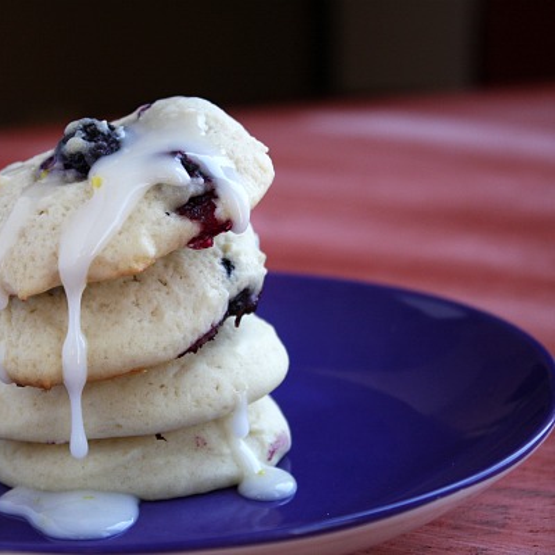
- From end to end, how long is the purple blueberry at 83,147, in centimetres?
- 1.7 cm.
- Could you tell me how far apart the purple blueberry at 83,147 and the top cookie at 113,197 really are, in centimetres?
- 1.7 cm.
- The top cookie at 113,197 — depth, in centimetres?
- 32.2 cm.
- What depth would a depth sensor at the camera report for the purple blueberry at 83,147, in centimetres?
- 33.4 cm.
